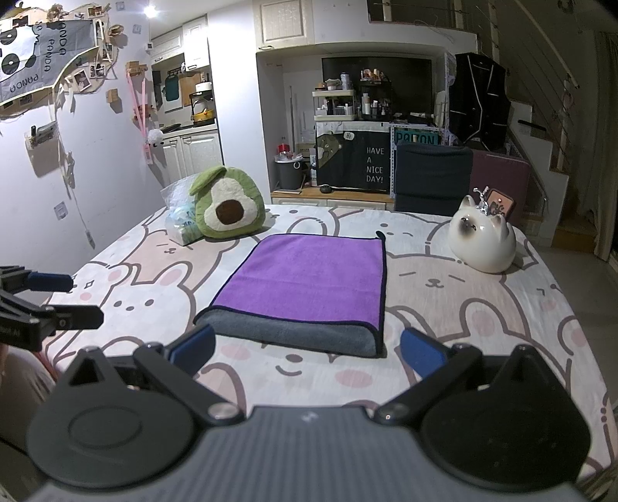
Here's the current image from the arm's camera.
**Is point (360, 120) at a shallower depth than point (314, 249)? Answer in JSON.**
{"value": false}

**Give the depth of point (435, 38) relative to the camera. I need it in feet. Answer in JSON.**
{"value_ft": 4.6}

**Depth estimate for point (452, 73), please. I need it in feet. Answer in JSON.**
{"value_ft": 5.0}

